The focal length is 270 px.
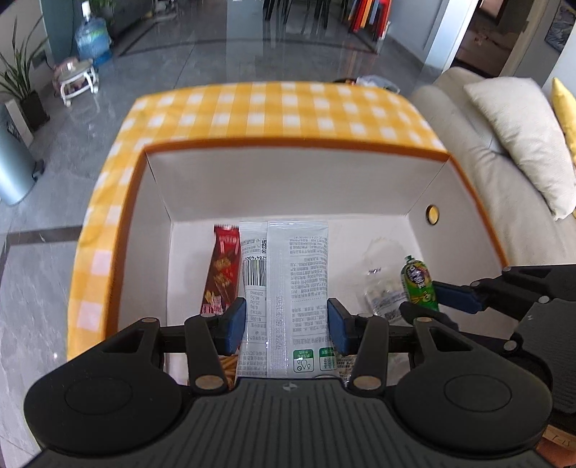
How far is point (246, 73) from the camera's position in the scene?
125.6cm

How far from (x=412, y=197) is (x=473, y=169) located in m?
0.380

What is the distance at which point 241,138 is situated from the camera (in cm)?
19.6

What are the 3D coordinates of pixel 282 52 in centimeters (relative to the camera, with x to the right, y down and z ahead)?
(-5.2, -127.6, 149.1)

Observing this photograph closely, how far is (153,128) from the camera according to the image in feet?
1.165

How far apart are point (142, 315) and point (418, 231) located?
30.1 cm

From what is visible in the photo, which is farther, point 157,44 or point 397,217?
point 157,44

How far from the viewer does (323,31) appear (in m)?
1.869

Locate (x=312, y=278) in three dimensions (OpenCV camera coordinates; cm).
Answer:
(1.3, 2.1, 15.2)

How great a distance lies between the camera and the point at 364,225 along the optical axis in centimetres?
30.6

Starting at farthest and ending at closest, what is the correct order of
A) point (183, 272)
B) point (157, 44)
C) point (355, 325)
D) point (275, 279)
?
point (157, 44) → point (183, 272) → point (275, 279) → point (355, 325)

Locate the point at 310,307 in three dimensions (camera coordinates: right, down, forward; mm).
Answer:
(11, 37, 145)

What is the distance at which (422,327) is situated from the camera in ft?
0.284

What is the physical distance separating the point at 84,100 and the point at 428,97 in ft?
5.546

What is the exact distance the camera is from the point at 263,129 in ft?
1.222

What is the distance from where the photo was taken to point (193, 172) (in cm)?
21.6

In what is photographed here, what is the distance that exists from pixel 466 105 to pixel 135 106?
2.600 feet

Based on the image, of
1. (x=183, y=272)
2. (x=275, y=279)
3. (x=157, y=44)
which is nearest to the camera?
(x=275, y=279)

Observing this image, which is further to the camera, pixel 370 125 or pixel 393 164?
pixel 370 125

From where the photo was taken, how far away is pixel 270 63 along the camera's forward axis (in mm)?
1364

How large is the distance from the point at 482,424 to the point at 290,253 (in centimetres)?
13.2

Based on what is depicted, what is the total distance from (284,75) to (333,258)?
138.2 centimetres

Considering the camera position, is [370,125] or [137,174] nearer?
[137,174]
